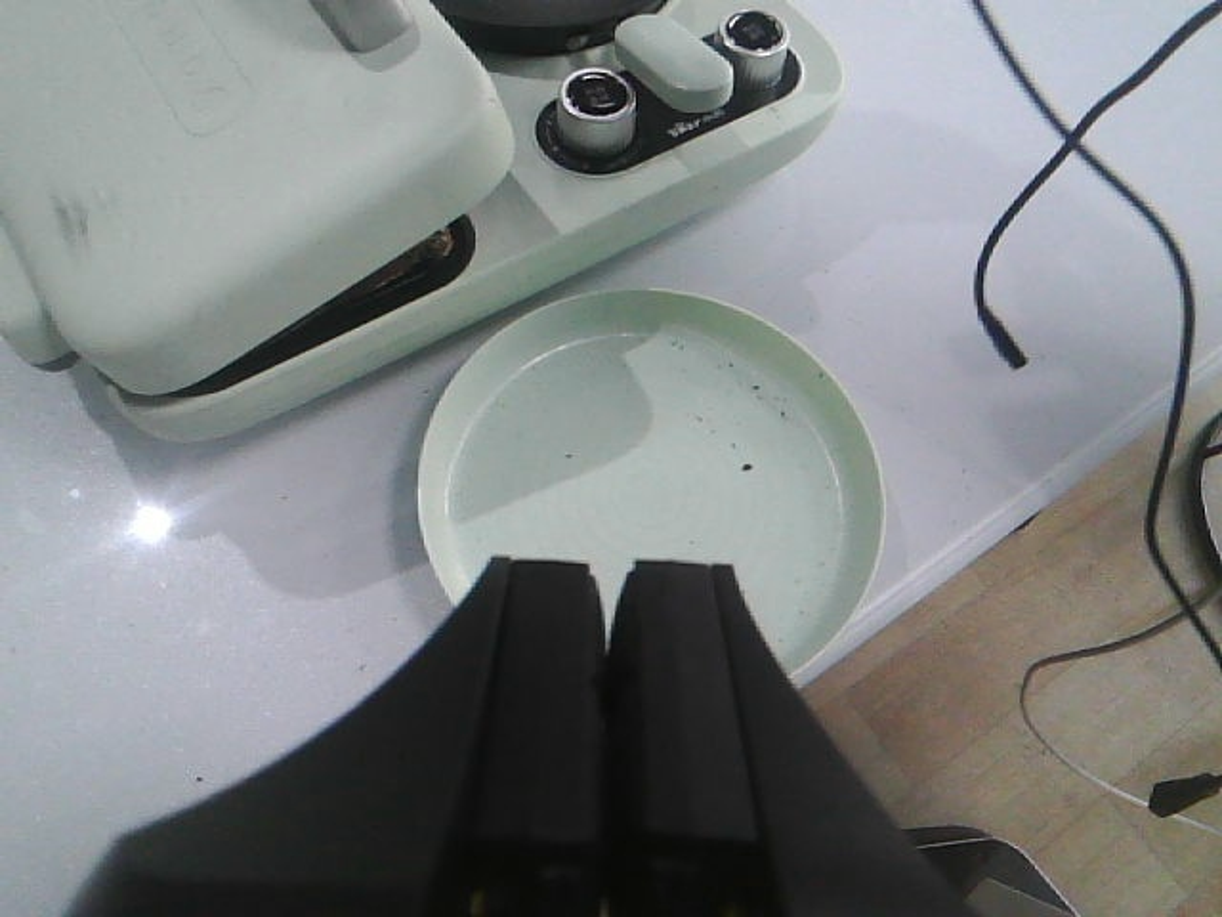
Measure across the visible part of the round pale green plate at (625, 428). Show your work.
Actual span ≈ 18.5 cm
Opposite edges: (431, 418), (884, 513)
Apparent span = sqrt((884 - 431)^2 + (513 - 418)^2) = 463 px
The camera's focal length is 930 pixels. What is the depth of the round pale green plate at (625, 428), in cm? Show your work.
Distance = focal length * actual span / apparent span = 930 * 18.5 / 463 = 37.2 cm
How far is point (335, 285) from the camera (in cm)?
32.3
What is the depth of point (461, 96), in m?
0.31
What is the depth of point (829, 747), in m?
0.08
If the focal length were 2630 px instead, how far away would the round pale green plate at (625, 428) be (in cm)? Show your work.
Distance = focal length * actual span / apparent span = 2630 * 18.5 / 463 = 105.1 cm
